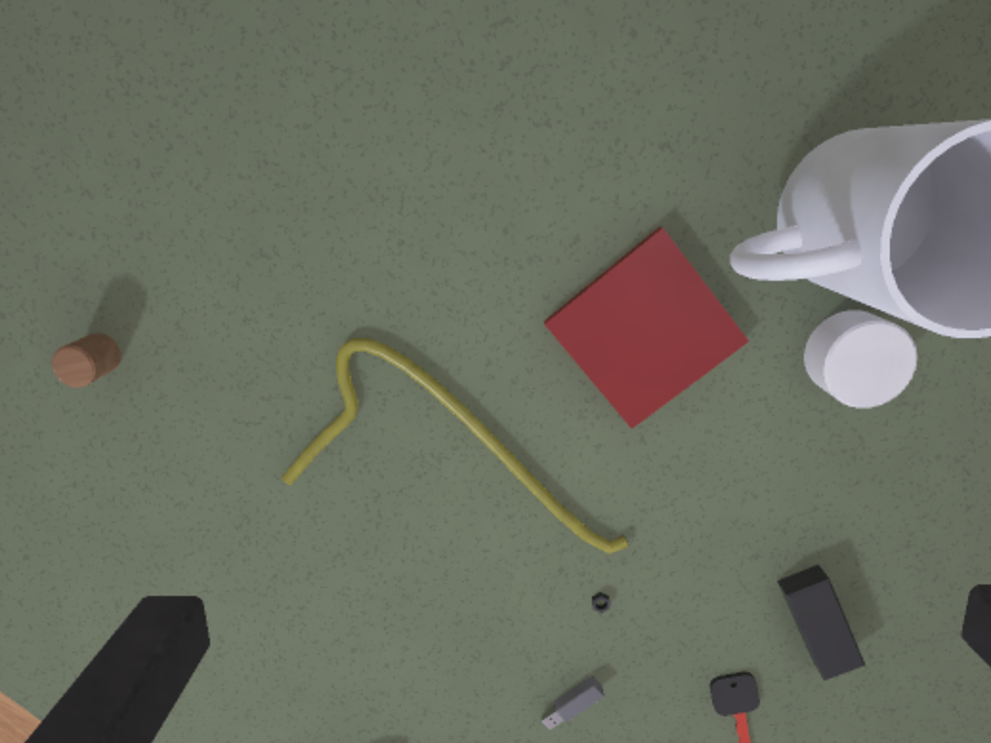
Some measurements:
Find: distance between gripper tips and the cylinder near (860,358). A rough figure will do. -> 0.30 m.
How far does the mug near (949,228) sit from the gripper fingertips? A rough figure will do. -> 0.33 m.
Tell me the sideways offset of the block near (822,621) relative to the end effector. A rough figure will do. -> Right by 0.17 m.
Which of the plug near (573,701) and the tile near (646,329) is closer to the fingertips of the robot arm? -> The tile.
